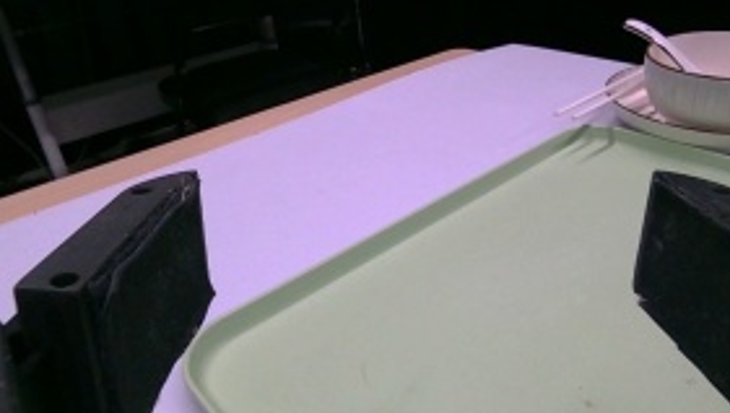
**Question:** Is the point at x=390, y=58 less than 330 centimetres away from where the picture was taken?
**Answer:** Yes

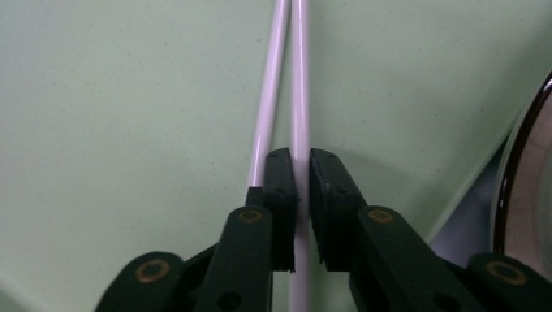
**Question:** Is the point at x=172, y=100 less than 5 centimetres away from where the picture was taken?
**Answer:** No

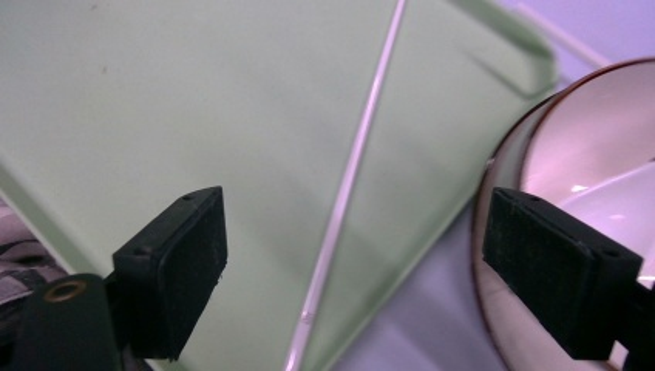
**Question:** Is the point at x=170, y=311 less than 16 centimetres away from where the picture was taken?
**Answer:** Yes

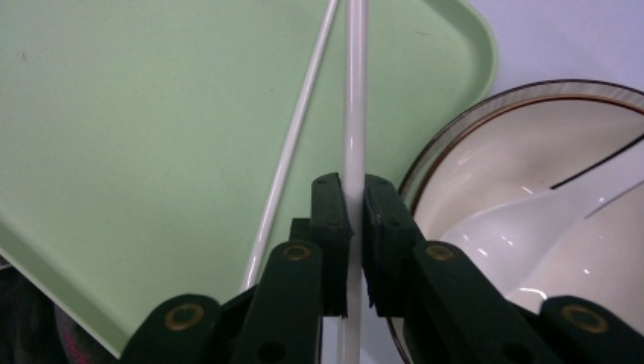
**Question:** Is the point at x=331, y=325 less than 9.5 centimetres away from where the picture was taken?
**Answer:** No

